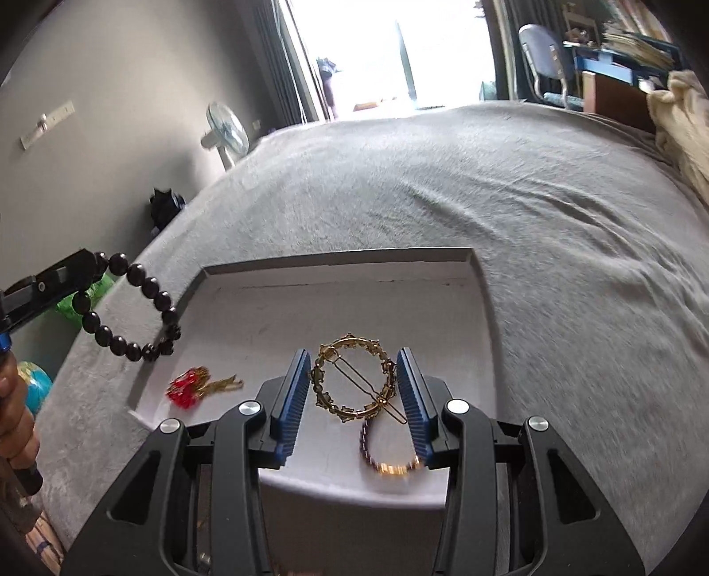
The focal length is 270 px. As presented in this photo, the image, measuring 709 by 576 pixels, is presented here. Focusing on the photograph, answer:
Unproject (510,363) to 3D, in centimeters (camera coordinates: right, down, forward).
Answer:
(11.6, 5.3, 17.0)

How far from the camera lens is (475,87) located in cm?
168.1

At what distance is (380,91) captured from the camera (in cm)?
211.8

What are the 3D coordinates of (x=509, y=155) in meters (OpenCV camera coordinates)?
(0.287, -0.245, 0.389)

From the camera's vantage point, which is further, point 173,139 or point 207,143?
point 207,143

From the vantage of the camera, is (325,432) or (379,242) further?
(379,242)

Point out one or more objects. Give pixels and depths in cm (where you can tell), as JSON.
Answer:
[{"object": "grey tray", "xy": [475, 282], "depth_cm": 20.5}, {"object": "black bead bracelet", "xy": [133, 310]}, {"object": "gold ring hair clip", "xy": [352, 383]}]

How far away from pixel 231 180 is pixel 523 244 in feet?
2.15

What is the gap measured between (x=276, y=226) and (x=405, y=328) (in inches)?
10.06

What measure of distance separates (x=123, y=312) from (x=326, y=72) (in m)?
2.74

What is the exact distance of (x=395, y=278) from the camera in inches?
9.75

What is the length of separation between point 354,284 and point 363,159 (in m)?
0.34

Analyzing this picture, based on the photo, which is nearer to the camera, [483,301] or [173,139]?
[483,301]

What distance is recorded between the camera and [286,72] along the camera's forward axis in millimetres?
1663

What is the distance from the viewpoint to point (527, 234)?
250mm

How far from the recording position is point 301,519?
12.8 cm

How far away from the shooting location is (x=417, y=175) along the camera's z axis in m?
0.40

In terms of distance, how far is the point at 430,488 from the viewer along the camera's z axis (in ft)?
0.42
